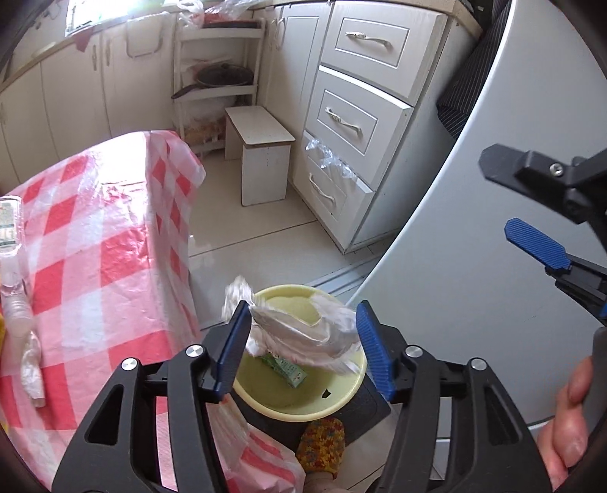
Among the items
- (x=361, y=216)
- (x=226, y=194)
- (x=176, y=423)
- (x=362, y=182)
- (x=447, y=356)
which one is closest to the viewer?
(x=176, y=423)

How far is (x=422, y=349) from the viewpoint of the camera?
0.235 ft

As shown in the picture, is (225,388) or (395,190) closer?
(225,388)

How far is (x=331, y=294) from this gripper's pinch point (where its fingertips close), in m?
0.564

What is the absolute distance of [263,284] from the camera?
654mm

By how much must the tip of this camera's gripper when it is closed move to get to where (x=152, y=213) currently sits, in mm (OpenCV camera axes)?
(-155, -69, 74)

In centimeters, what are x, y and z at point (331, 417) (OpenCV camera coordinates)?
(6.4, 38.0, 41.5)

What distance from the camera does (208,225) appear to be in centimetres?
74.6

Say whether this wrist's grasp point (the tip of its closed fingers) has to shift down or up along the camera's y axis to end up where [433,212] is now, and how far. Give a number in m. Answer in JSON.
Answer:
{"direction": "up", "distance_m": 0.077}

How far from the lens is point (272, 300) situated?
0.377 metres

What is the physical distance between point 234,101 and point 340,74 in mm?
628

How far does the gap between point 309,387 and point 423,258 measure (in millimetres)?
347

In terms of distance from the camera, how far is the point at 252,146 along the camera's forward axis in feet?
2.160

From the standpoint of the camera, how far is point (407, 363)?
0.068 metres

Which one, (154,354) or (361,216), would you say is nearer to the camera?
(154,354)

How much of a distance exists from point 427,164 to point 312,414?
0.573 metres

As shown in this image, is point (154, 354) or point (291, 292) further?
point (291, 292)

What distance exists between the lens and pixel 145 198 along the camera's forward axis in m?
0.212

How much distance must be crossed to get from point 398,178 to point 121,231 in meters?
0.535

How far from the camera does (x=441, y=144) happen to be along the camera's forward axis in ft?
1.463

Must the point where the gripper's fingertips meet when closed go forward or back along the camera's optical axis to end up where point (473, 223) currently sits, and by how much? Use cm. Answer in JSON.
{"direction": "forward", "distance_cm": 8.0}

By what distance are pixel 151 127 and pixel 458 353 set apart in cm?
142.5

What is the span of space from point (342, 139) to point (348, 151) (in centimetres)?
4.0

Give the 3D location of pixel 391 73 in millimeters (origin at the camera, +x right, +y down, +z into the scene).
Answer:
(177, -342, 345)

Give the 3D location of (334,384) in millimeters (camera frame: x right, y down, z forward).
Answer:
(57, 248, 365)

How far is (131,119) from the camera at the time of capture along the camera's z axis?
2.634ft

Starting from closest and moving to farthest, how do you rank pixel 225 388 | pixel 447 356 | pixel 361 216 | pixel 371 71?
1. pixel 225 388
2. pixel 447 356
3. pixel 371 71
4. pixel 361 216
